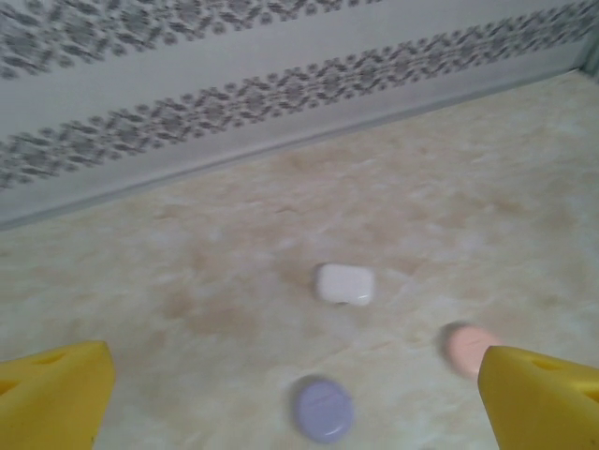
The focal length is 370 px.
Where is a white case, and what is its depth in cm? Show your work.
Position in the image: (344, 284)
Endpoints: (314, 281), (375, 287)
Apparent span = √((375 − 314)² + (287 − 281)²) = 61 px
Physical span ≈ 6.3 cm
Depth = focal length × physical span / apparent span = 370 × 6.3 / 61 = 38.2 cm
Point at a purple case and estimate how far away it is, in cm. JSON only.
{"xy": [325, 409], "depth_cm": 30.7}
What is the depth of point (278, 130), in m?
0.576
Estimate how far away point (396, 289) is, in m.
0.396
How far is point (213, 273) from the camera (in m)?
0.425
